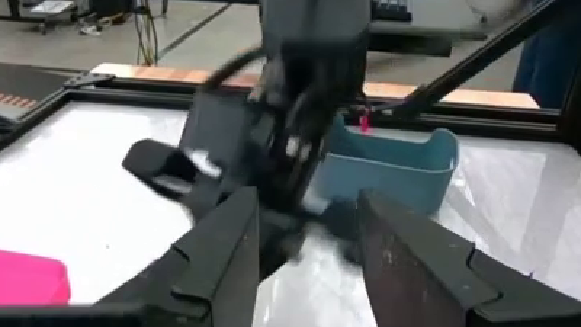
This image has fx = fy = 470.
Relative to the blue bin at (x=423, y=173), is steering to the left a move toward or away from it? away from
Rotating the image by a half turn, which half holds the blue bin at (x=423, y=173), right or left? left
